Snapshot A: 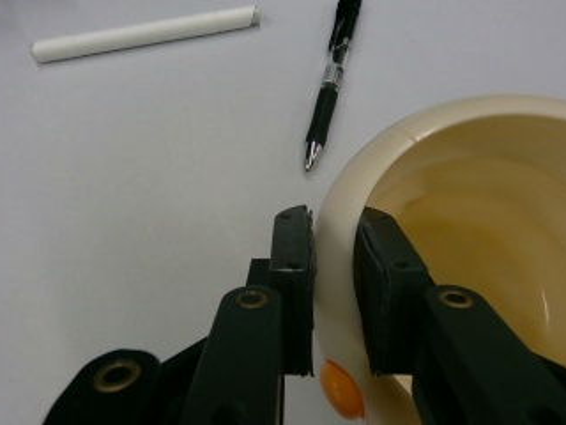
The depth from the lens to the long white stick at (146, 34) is 24.8 centimetres.
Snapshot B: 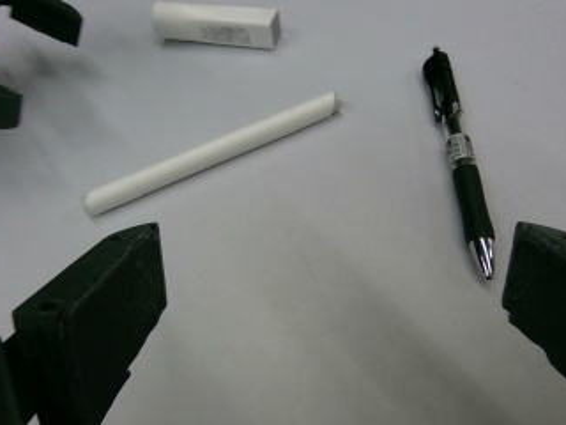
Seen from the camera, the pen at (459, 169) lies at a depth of 17.6 centimetres.
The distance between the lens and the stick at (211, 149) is 20.3 centimetres.
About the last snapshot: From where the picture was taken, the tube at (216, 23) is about 25.5 centimetres away.
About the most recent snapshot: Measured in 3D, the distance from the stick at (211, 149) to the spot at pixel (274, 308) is 9.1 centimetres.
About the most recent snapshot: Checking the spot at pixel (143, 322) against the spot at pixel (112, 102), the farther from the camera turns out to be the spot at pixel (112, 102).
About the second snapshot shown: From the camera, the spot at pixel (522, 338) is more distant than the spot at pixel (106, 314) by 7.0 centimetres.
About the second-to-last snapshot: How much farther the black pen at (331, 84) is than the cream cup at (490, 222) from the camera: 7.6 centimetres.
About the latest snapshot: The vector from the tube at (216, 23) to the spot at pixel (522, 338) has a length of 24.6 centimetres.
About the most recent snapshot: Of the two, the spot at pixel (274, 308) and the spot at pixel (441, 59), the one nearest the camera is the spot at pixel (274, 308).
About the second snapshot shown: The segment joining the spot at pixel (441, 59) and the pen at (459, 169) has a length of 8.0 centimetres.
